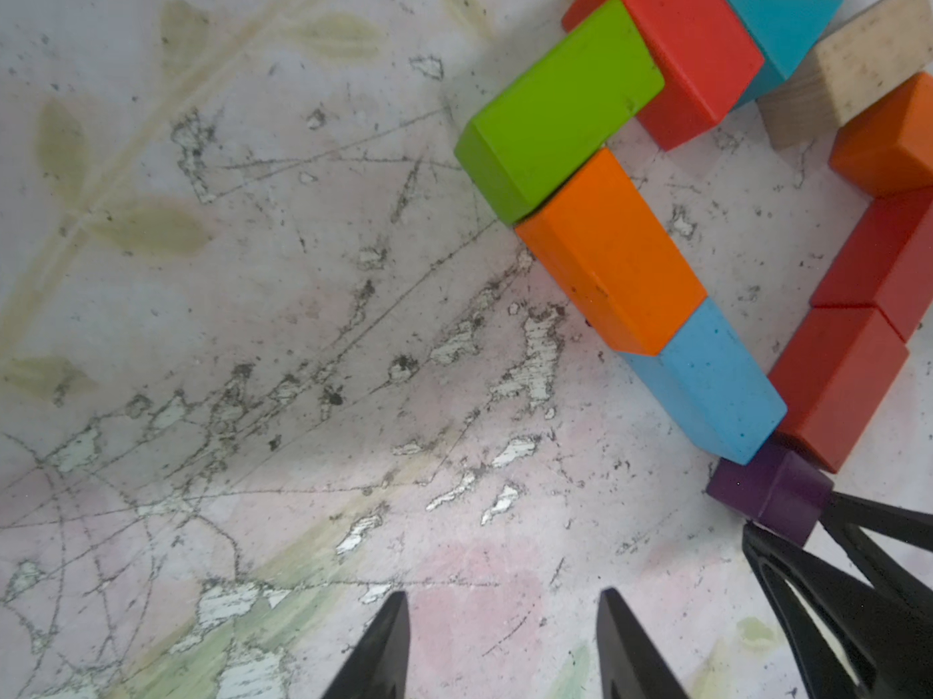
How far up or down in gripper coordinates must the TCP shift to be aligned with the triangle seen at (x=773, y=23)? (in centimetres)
Up: 11.6cm.
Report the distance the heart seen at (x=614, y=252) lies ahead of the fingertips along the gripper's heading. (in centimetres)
~8.0cm.
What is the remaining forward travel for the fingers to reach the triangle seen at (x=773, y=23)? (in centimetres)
~12.2cm.
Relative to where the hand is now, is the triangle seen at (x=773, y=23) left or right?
Right.
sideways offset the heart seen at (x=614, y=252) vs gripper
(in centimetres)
Right: 3.5cm.
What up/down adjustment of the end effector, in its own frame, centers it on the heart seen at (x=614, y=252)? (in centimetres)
Up: 5.3cm.
